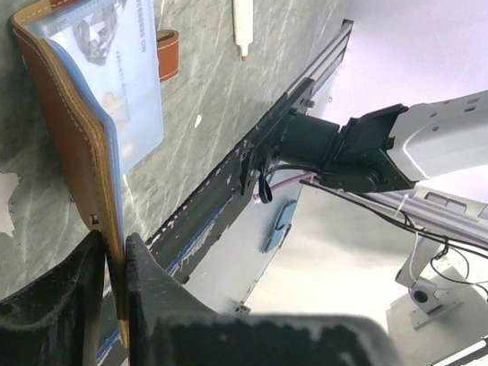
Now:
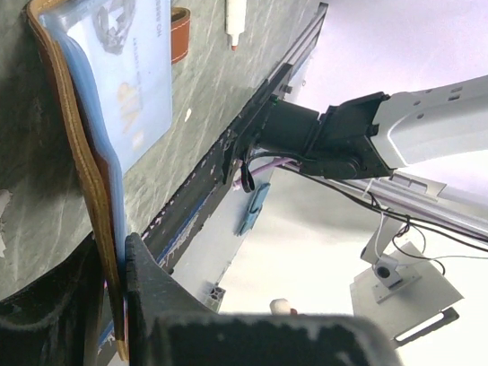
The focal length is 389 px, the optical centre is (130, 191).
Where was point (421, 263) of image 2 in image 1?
[462, 288]
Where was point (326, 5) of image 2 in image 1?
[351, 22]
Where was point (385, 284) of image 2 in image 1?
[423, 310]
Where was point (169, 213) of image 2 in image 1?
[183, 218]
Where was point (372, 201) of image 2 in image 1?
[406, 220]
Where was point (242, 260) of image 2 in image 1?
[271, 281]
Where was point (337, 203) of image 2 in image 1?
[371, 224]
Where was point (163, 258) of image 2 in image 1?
[177, 264]
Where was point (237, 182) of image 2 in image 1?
[257, 195]
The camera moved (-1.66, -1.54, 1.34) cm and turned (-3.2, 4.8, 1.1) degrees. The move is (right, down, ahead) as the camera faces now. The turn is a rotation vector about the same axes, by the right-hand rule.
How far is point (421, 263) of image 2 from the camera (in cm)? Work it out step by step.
Match in image 1: (462, 288)
Lens distortion: too large to triangulate
Estimated depth ≈ 80.6 cm
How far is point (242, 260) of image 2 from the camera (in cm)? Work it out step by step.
Match in image 1: (271, 281)
Lens distortion: small
Corrected for the turn = (271, 281) rotated by (3.2, -4.8, -1.1) degrees = (235, 254)
Parallax in x = 235 - 242 = -7 px, too small to triangulate
Estimated depth ≈ 106.7 cm
